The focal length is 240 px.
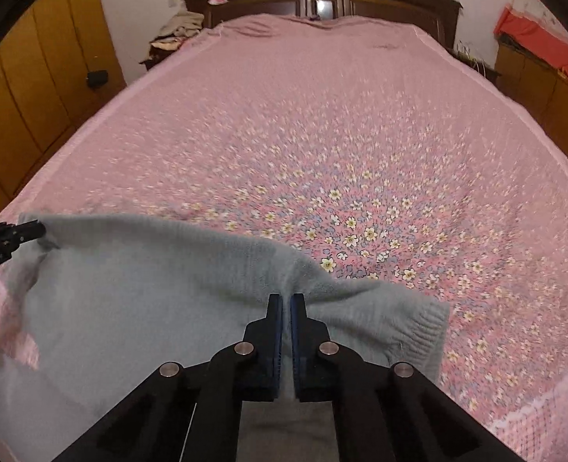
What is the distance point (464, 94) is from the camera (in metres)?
0.40

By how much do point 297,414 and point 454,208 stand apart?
0.734ft

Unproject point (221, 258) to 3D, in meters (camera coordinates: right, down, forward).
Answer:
(-0.042, 0.018, 0.158)

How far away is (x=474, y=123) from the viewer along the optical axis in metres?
0.30

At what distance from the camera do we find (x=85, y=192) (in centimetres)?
28.8

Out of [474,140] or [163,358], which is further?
[474,140]

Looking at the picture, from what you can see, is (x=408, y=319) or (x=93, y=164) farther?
(x=93, y=164)

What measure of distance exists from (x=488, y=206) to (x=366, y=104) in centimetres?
24.6

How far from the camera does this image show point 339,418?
49 mm

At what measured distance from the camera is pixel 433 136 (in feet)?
0.89

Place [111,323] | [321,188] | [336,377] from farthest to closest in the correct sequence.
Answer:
[321,188] > [111,323] > [336,377]

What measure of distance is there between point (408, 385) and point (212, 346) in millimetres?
115

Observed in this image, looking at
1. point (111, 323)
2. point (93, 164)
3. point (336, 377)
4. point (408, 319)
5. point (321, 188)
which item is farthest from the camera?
point (93, 164)

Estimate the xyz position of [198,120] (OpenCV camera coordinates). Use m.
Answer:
(-0.141, -0.185, 0.353)

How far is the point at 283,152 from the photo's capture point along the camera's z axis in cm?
26.7

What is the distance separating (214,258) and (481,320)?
0.684 ft

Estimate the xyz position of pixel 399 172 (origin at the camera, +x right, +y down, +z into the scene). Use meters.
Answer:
(0.122, -0.063, 0.232)

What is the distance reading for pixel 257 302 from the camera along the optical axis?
142 mm

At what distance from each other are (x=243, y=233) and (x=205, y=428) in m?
0.17

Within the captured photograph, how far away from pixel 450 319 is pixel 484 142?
30.8 cm

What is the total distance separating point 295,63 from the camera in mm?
520

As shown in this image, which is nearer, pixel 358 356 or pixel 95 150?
pixel 358 356

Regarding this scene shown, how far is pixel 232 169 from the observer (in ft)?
0.85
